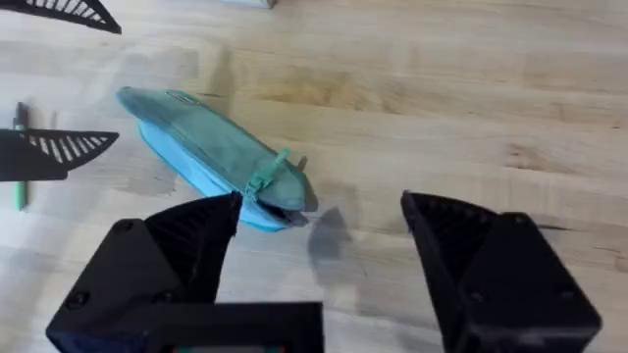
**Question:** Depth check: which is nearer the camera, the spot at pixel (x=586, y=256) or the spot at pixel (x=35, y=72)?
**Answer:** spot at pixel (x=586, y=256)

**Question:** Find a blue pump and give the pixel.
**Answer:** no blue pump in this image

**Question:** Locate the bag with one point.
**Answer:** (x=212, y=156)

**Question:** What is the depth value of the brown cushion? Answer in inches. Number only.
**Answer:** not in view

